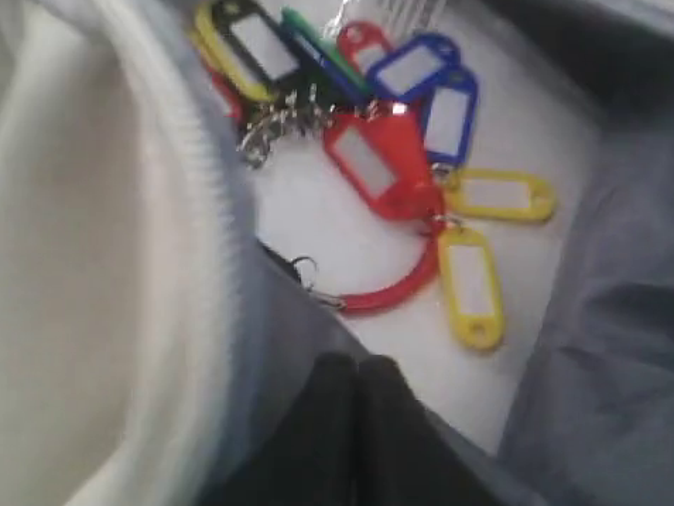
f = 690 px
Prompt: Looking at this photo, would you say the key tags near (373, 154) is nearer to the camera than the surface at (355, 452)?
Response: No.

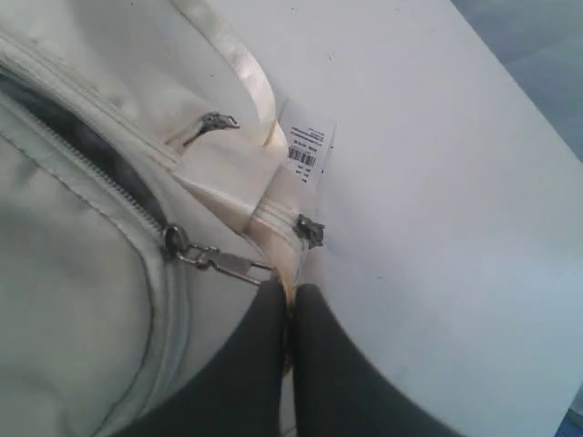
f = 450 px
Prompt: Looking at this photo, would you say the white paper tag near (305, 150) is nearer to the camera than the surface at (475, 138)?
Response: Yes.

